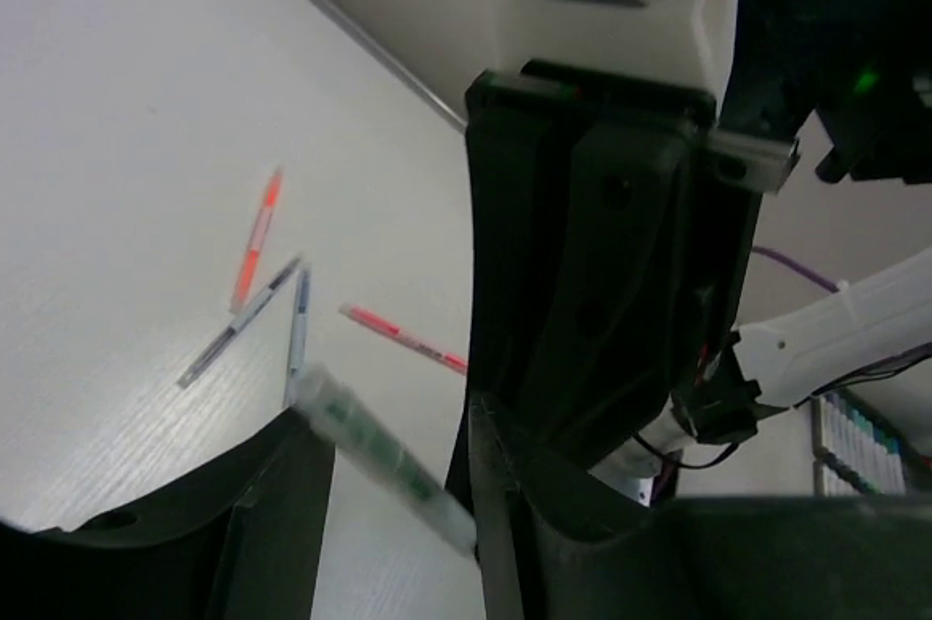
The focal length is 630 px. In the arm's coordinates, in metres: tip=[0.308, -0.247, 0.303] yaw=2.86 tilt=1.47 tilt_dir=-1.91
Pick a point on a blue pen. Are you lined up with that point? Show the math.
Blue pen: pixel (299, 327)
Where the gripper would land if lowered vertically: (174, 607)
Error right in the picture ≈ 0.052 m
Error up in the picture ≈ 0.209 m
Picture right, in the arm's axes = (cos(yaw), sin(yaw)) = (cos(2.86), sin(2.86)) = (-0.961, 0.278)
Picture up, in the arm's axes = (-sin(yaw), cos(yaw)) = (-0.278, -0.961)
Move = error right × picture right + error up × picture up = 0.052 × (-0.961, 0.278) + 0.209 × (-0.278, -0.961) = (-0.108, -0.186) m
Goal = tip + move = (0.308, -0.247) + (-0.108, -0.186) = (0.200, -0.433) m
Distance to move = √((-0.108)² + (-0.186)²) = 0.215 m
Lined up (within 0.02 m)? 0.215 ≥ 0.02, so no
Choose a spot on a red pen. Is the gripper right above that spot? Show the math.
Red pen: pixel (363, 318)
Where the gripper would land if lowered vertically: (174, 607)
Error right in the picture ≈ 0.106 m
Error up in the picture ≈ 0.237 m
Picture right, in the arm's axes = (cos(yaw), sin(yaw)) = (cos(2.86), sin(2.86)) = (-0.961, 0.278)
Picture up, in the arm's axes = (-sin(yaw), cos(yaw)) = (-0.278, -0.961)
Move = error right × picture right + error up × picture up = 0.106 × (-0.961, 0.278) + 0.237 × (-0.278, -0.961) = (-0.168, -0.198) m
Goal = tip + move = (0.308, -0.247) + (-0.168, -0.198) = (0.140, -0.445) m
Distance to move = √((-0.168)² + (-0.198)²) = 0.260 m
Lined up (within 0.02 m)? 0.260 ≥ 0.02, so no
